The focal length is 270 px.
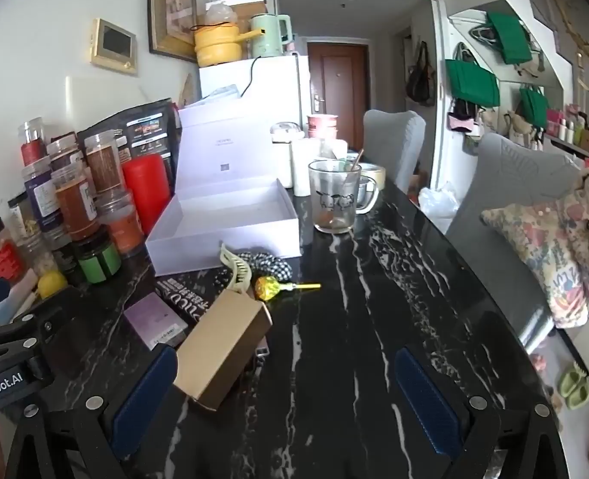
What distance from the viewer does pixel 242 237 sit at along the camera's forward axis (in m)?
0.358

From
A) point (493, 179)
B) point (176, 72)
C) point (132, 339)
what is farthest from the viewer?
point (176, 72)

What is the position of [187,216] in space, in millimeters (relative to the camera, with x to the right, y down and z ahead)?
(-227, -52, 535)

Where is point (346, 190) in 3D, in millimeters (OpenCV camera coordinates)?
(80, -76, 398)

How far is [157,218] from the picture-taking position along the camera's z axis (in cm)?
47.8

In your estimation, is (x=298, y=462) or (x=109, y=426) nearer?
(x=109, y=426)

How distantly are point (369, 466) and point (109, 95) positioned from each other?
90.7 centimetres

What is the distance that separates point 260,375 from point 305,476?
0.103 m

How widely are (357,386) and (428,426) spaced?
0.152 m

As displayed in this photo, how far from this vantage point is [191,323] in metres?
0.274

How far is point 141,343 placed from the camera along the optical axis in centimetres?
24.5

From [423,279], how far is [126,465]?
15.62 inches

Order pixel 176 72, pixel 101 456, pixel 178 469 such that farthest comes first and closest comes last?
pixel 176 72
pixel 178 469
pixel 101 456

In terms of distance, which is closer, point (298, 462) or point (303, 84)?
point (298, 462)

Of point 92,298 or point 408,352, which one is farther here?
point 92,298

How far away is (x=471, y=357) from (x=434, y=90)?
219.2 centimetres

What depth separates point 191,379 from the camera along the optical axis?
0.561 ft

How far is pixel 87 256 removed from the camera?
12.61 inches

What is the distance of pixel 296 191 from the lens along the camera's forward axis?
2.002 feet

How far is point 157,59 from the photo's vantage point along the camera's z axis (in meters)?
0.766

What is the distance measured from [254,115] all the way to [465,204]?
59.0 cm

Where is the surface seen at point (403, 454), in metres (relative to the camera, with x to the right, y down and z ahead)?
(0.086, 0.160, 0.138)

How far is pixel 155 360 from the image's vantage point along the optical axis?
0.081 m
